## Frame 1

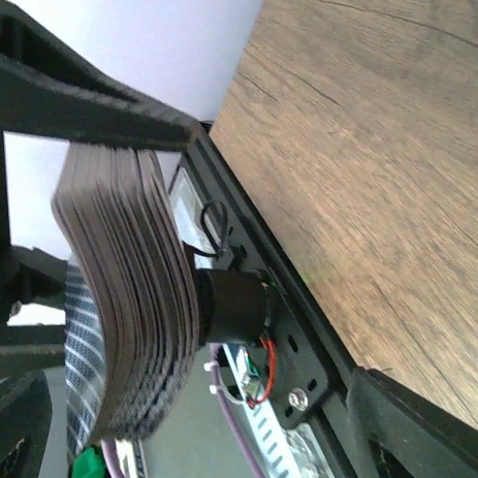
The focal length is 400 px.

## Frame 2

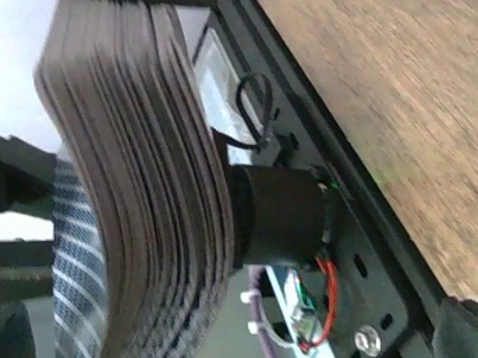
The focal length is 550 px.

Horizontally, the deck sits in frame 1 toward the left.
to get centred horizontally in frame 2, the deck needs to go right.
